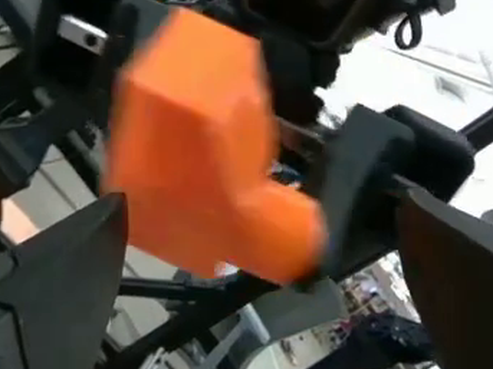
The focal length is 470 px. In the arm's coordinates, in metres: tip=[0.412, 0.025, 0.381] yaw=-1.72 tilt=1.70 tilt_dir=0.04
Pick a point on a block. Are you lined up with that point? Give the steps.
Block: at (192, 152)
Spot straight below the gripper: (230, 229)
Gap right in the image ~ -0.021 m
Gap up in the image ~ -0.007 m (measured parallel to the ground, though from here the point appears above the landing spot)
Image right, in the arm's axes = (cos(yaw), sin(yaw)) = (cos(-1.72), sin(-1.72)) = (-0.149, -0.989)
Image up, in the arm's axes = (-sin(yaw), cos(yaw)) = (0.989, -0.149)
Move = gap right * image right + gap up * image up = -0.021 * (-0.149, -0.989) + (-0.007) * (0.989, -0.149) = (-0.004, 0.022) m
Goal = tip + move = (0.412, 0.025) + (-0.004, 0.022) = (0.408, 0.047) m
Distance to move = sqrt((-0.004)**2 + 0.022**2) = 0.022 m
Lined up (within 0.02 m)? 0.022 >= 0.02, so no
